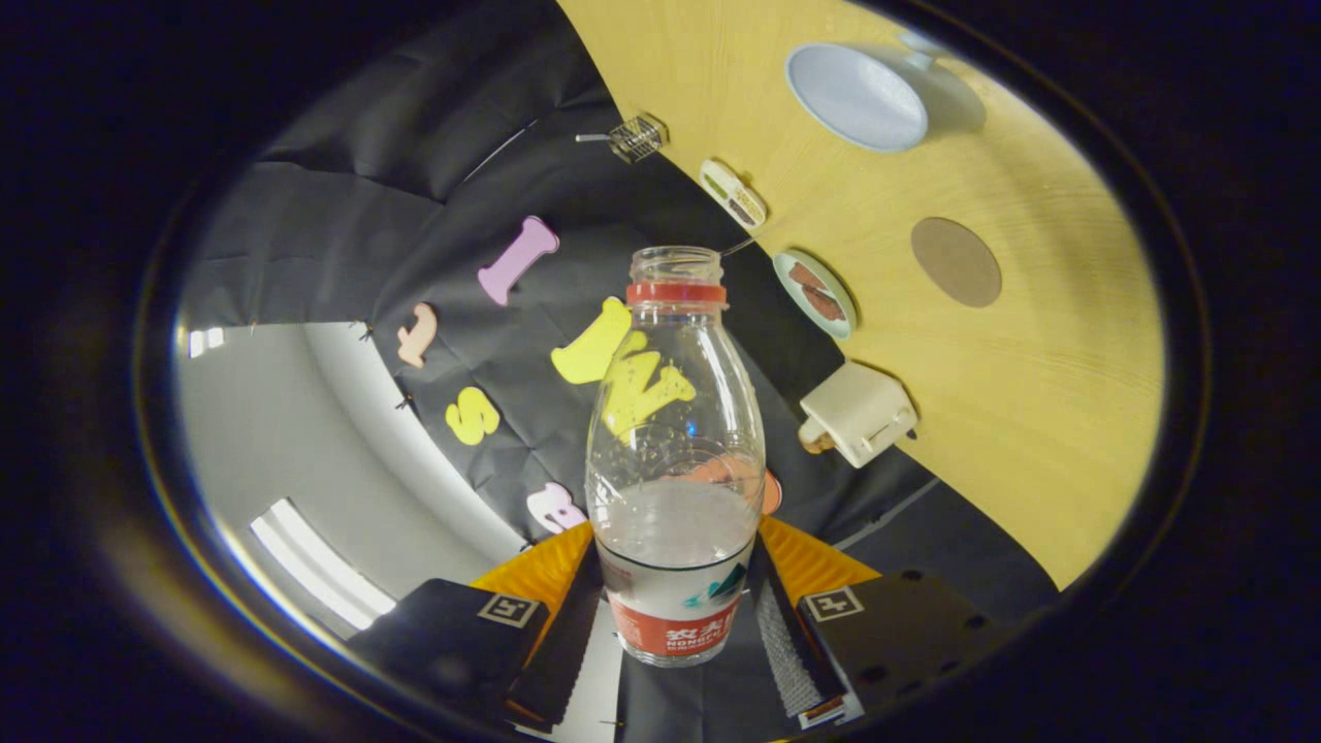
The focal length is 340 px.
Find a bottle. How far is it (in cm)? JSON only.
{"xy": [676, 442], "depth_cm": 9.3}
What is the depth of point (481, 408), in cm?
103.9
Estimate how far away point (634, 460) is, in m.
0.095
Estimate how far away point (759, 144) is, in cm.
31.0
